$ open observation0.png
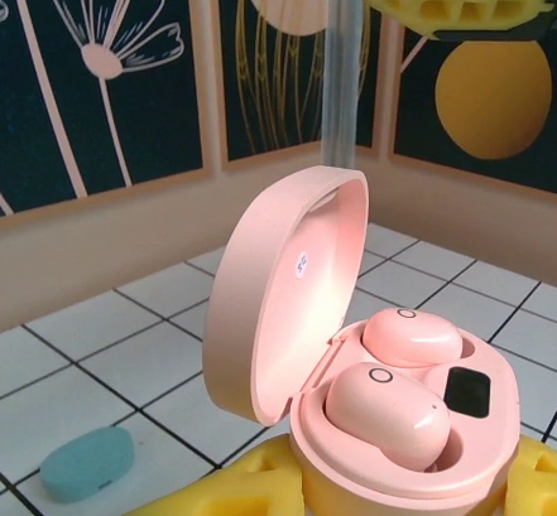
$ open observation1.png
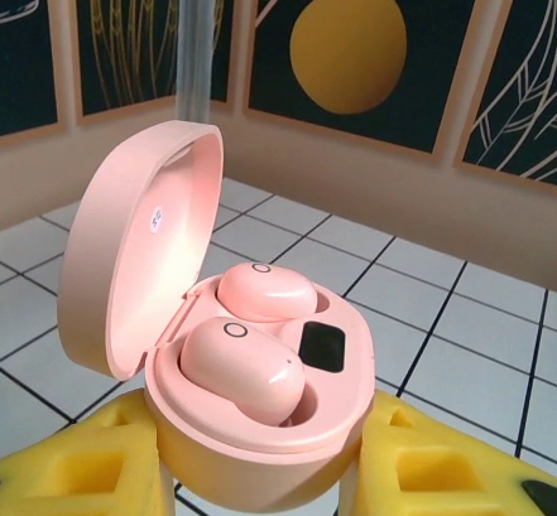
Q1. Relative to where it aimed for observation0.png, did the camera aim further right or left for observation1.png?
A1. right

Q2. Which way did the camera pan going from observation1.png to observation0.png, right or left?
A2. left

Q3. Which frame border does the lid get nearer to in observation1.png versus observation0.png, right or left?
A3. left

